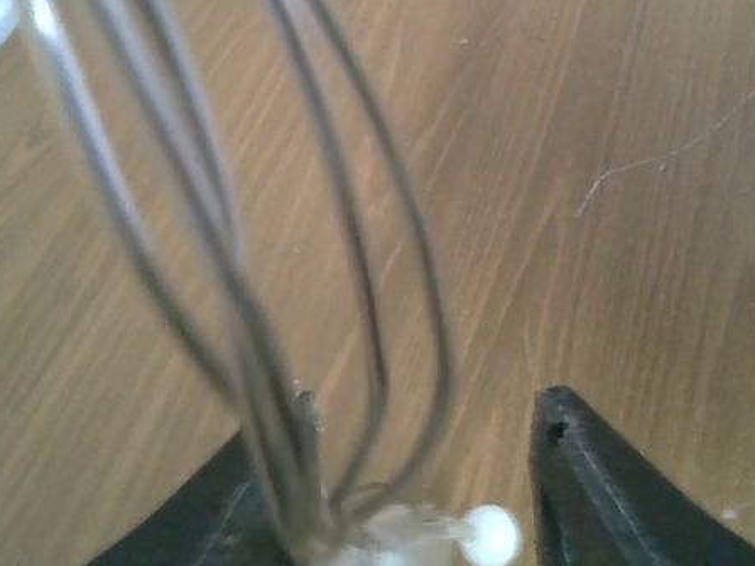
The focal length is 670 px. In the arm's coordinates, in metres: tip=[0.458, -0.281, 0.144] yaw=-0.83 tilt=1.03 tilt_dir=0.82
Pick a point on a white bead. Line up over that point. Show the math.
White bead: at (488, 536)
Spot straight below the gripper: (481, 532)
Error right in the picture: about 0.002 m
Error up in the picture: about -0.001 m
Picture right, in the arm's axes = (cos(yaw), sin(yaw)) = (cos(-0.83), sin(-0.83)) = (0.675, -0.738)
Picture up, in the arm's axes = (-sin(yaw), cos(yaw)) = (0.738, 0.675)
Move = error right * picture right + error up * picture up = 0.002 * (0.675, -0.738) + (-0.001) * (0.738, 0.675) = (0.001, -0.002) m
New position = tip + move = (0.458, -0.281) + (0.001, -0.002) = (0.459, -0.283) m
Distance to move = sqrt(0.001^2 + (-0.002)^2) = 0.002 m
Lined up to begin with (within 0.02 m)? 0.002 < 0.02, so yes
